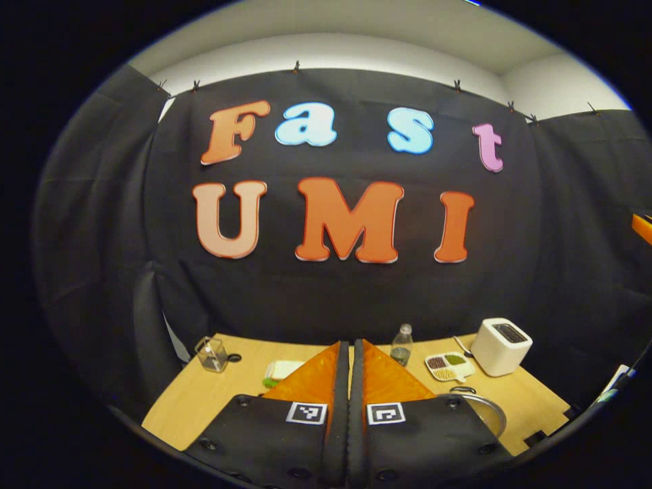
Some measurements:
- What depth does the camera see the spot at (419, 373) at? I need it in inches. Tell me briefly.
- The z-distance from the camera to the spot at (419, 373) is 16.0 inches.
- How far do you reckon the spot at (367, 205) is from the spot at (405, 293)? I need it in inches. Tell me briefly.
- The straight-line distance between the spot at (367, 205) and the spot at (405, 293) is 13.6 inches.
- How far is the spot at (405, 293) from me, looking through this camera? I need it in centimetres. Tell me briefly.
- The spot at (405, 293) lies at roughly 66.2 centimetres from the camera.
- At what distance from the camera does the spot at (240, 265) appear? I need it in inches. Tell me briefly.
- The depth of the spot at (240, 265) is 25.5 inches.
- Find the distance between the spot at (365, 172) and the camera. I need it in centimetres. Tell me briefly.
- The range from the camera to the spot at (365, 172) is 57.9 centimetres.
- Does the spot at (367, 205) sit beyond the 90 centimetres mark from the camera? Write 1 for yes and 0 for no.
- 0
